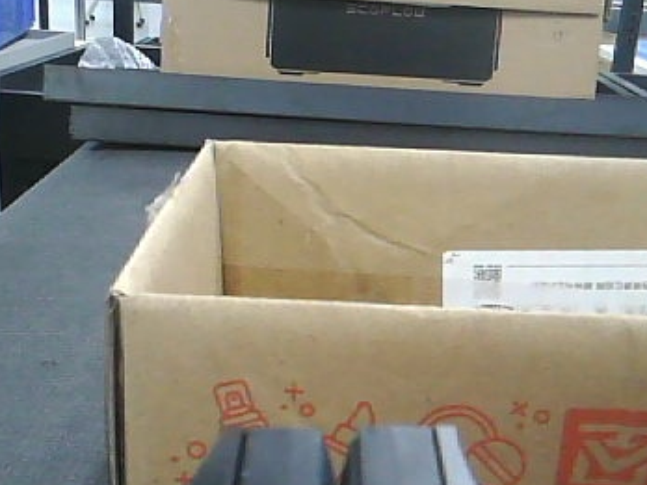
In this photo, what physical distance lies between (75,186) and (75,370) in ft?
1.166

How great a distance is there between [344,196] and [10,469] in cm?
19.3

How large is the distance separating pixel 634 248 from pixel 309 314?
21.2cm

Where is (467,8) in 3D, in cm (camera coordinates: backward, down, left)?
(-95.8, -24.6, -15.1)

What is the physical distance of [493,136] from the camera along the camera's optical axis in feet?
3.063

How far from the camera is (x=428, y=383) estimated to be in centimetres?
22.1

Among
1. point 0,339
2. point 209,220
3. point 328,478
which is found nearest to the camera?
point 328,478

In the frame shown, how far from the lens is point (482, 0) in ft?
3.123

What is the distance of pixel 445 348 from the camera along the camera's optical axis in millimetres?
218

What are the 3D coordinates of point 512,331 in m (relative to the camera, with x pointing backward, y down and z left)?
(-0.215, 0.021, -0.044)

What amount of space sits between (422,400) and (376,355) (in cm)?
1.6

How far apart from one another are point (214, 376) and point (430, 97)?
0.734m

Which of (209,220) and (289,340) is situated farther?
(209,220)

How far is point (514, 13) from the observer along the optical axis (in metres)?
0.967

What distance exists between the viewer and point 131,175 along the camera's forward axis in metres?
0.855

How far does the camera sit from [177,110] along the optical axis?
3.068 feet

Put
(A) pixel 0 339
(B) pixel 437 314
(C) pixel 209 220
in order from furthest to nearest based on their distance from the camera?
(A) pixel 0 339 → (C) pixel 209 220 → (B) pixel 437 314

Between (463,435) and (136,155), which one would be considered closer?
(463,435)

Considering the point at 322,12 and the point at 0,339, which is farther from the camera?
the point at 322,12

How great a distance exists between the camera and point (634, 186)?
37.4 cm

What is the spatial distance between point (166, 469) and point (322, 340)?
0.174 ft

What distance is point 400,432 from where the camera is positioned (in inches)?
3.92

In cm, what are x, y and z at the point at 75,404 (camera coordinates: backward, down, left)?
(-46.5, 8.2, 12.5)
